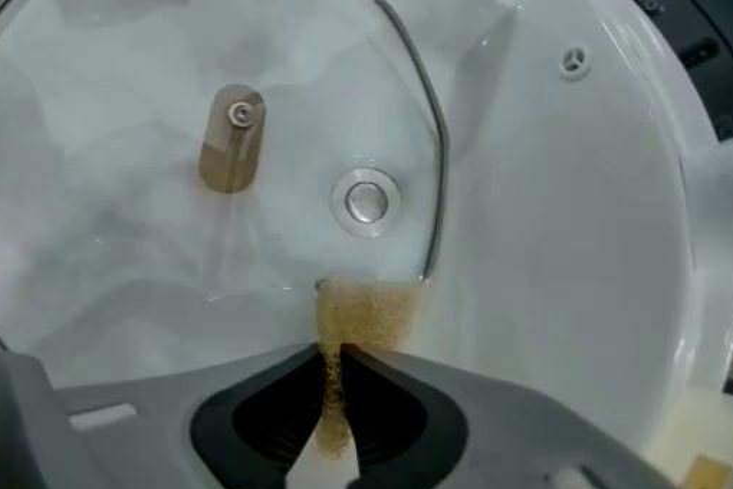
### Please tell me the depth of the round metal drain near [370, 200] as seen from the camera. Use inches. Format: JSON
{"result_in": 7.0}

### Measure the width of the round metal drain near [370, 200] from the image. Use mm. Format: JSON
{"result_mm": 58}

